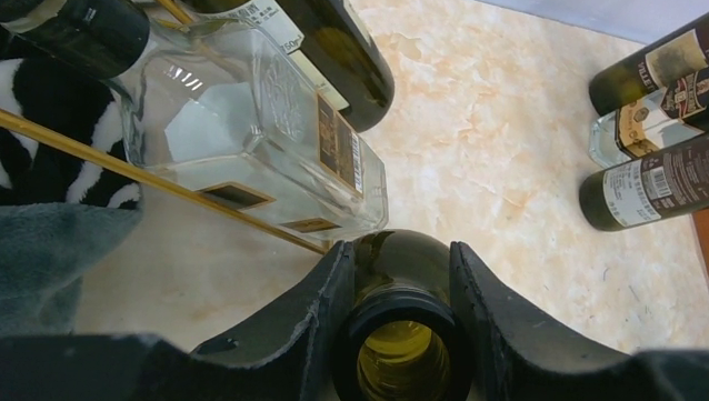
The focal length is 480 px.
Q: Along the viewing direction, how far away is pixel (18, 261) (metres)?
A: roughly 0.225 m
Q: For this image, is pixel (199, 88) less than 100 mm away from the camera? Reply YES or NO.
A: NO
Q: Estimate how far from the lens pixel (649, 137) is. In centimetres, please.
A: roughly 50.9 cm
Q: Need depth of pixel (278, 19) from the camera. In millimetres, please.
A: roughly 250 mm
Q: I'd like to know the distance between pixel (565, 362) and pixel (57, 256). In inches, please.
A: roughly 9.5 in
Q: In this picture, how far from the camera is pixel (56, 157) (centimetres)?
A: roughly 30.0 cm
